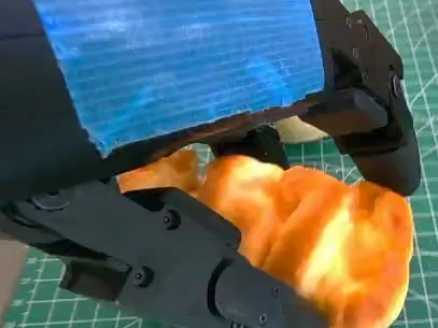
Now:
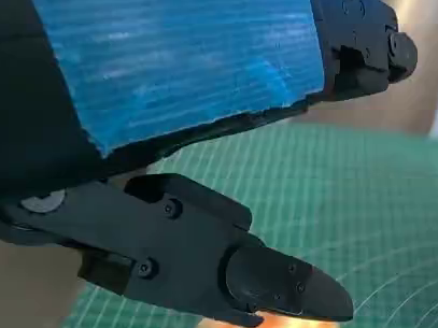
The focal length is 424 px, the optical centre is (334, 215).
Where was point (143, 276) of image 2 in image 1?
on the gripper
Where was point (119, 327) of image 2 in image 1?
hidden
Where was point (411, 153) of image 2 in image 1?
out of view
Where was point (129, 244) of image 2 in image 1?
on the gripper
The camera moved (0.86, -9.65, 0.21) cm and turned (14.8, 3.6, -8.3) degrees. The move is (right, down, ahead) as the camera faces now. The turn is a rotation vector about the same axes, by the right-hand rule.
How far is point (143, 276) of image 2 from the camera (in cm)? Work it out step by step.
Match in image 1: it moves with the camera, so can't triangulate
Estimated depth ≈ 7.9 cm
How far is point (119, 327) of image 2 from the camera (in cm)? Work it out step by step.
Match in image 1: hidden, so can't triangulate
Estimated depth ≈ 24.6 cm
